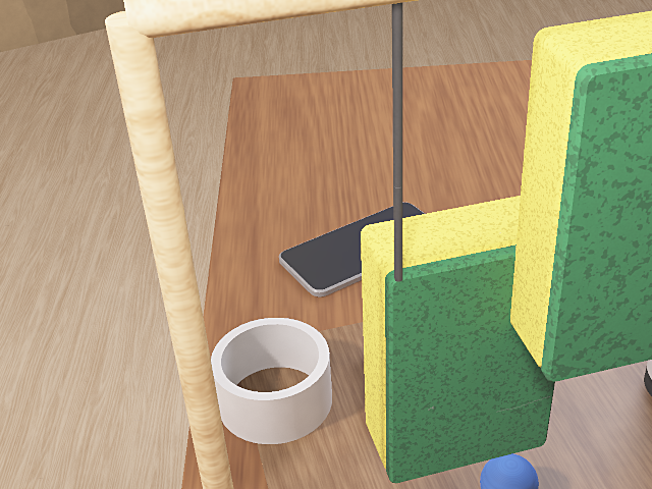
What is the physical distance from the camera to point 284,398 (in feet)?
2.115

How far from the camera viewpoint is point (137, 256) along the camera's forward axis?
7.027 feet

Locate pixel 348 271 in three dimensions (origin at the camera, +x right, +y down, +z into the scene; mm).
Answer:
(22, 26, 829)

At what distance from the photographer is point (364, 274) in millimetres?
321

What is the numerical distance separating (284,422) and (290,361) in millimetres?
82

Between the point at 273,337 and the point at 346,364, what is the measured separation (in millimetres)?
68

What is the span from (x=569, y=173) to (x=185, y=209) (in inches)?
82.74

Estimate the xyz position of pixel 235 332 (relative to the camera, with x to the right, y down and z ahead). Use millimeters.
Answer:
(-72, 71, 705)

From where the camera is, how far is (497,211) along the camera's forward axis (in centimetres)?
31.6

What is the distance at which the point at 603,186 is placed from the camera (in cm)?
24.7

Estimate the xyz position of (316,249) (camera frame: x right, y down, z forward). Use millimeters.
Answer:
(-10, 5, 860)

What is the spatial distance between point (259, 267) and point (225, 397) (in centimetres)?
21.6

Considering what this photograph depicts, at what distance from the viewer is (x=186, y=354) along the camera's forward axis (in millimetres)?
277

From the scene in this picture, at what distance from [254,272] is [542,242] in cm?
59.5

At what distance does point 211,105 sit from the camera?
109.18 inches

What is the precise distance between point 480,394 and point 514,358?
2.0cm

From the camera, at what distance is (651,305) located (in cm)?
28.0

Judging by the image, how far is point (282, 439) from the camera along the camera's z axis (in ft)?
2.195
